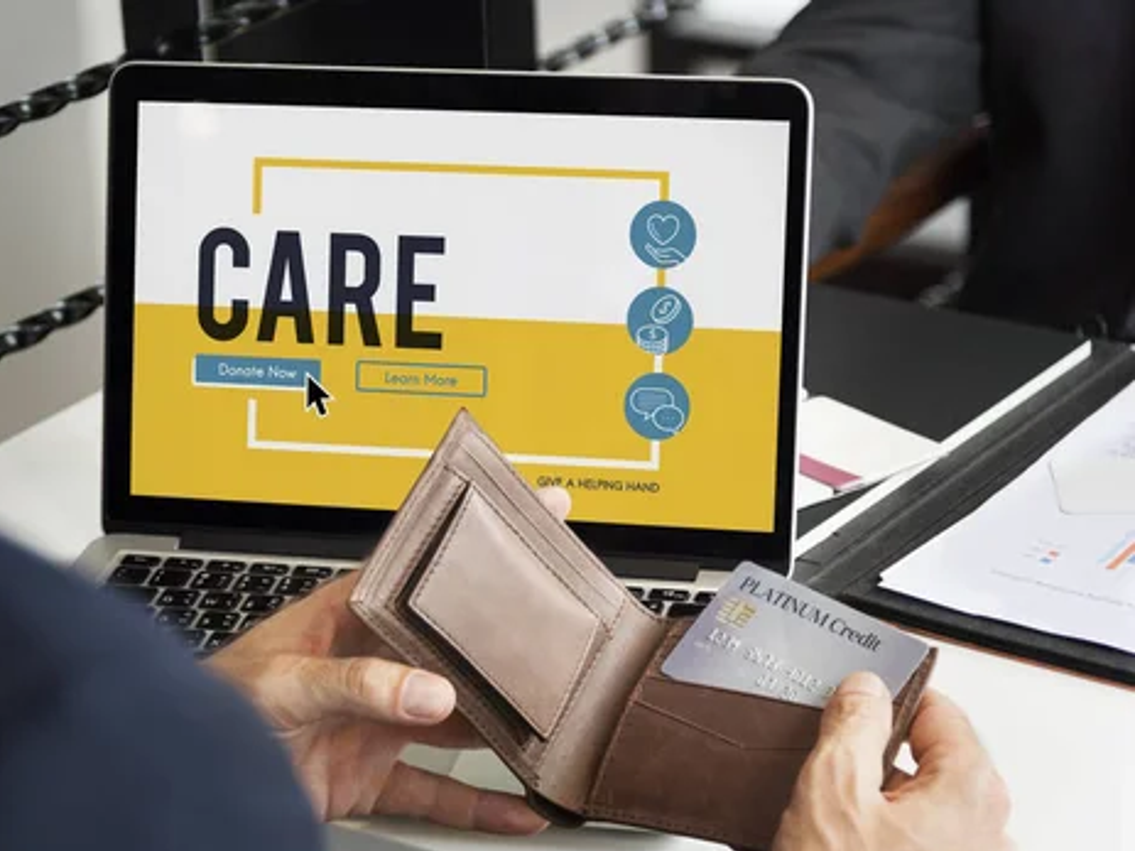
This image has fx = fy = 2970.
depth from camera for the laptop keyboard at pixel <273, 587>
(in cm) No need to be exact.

about 117 centimeters

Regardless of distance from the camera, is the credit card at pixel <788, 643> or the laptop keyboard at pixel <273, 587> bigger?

the laptop keyboard

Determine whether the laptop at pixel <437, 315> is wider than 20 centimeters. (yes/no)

yes

